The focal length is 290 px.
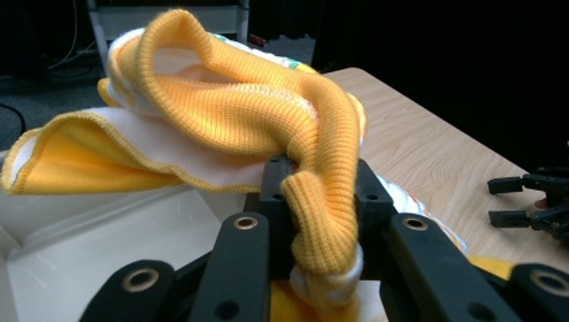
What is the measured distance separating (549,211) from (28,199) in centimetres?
54.3

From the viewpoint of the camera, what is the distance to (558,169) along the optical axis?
38.3 centimetres

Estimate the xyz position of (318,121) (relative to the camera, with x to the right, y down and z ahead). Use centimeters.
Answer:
(1.2, -1.3, 9.9)

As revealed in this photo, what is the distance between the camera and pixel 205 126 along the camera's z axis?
101mm

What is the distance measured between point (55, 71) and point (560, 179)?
191.3 cm

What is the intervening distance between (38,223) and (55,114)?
1.287m

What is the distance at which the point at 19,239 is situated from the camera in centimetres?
24.9

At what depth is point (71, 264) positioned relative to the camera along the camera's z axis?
0.826ft

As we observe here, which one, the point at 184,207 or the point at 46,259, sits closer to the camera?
the point at 46,259

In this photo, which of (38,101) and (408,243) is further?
(38,101)

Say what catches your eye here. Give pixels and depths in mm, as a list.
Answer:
- white tray (101, 247): 267 mm
- yellow knit cuff (322, 215): 75 mm

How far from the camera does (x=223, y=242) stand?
6.5cm

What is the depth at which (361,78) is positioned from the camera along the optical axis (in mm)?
630

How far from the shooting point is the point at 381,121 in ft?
1.714

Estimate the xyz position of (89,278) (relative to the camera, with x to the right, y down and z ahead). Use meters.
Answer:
(-0.166, 0.101, 0.246)

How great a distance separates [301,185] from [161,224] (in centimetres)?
25.9

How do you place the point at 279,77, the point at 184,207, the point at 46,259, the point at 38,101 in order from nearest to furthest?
the point at 279,77 < the point at 46,259 < the point at 184,207 < the point at 38,101

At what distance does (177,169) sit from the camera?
118 millimetres
